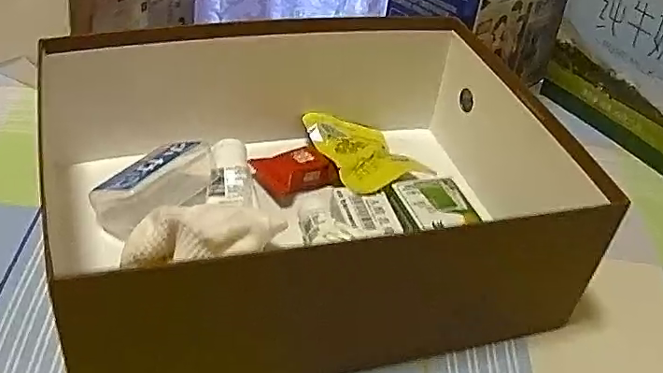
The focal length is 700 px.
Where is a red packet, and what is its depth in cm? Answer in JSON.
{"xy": [295, 168], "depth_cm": 53.0}
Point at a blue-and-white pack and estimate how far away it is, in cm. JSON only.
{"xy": [152, 172], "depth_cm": 49.5}
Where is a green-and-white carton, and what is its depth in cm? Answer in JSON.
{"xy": [438, 202], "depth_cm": 50.3}
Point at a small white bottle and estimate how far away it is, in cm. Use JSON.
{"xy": [228, 172], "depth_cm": 51.9}
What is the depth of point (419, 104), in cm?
59.8
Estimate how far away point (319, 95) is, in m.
0.566
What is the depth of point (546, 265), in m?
0.400
